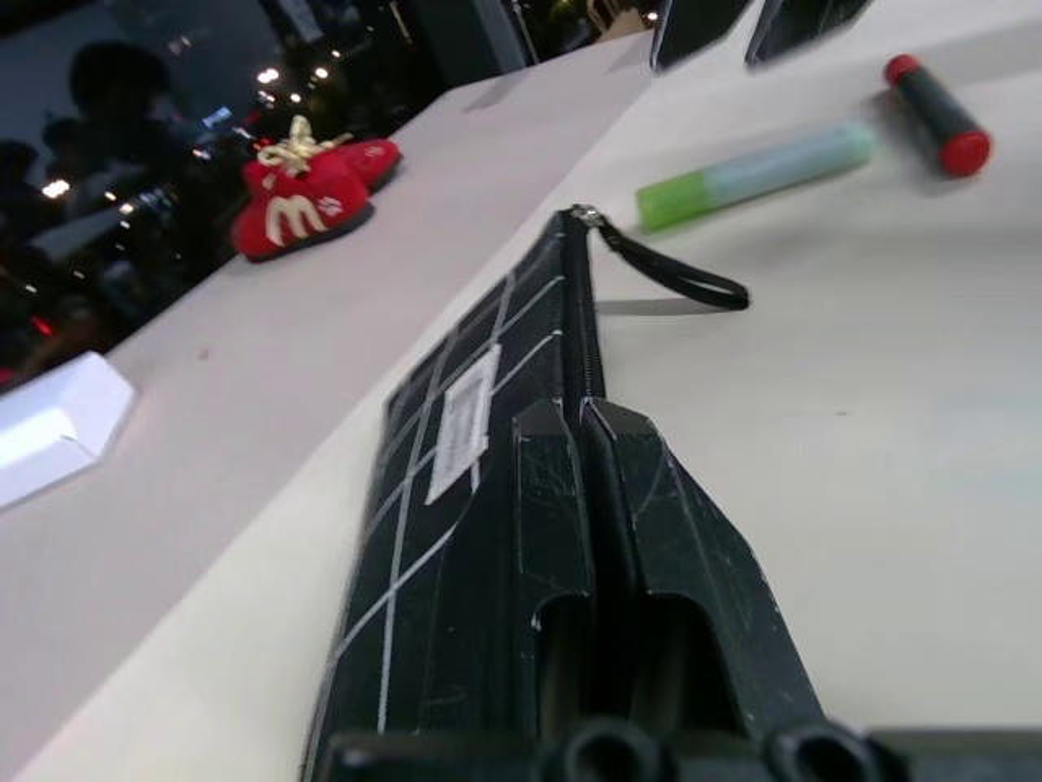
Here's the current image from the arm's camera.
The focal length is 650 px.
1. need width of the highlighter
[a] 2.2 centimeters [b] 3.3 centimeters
a
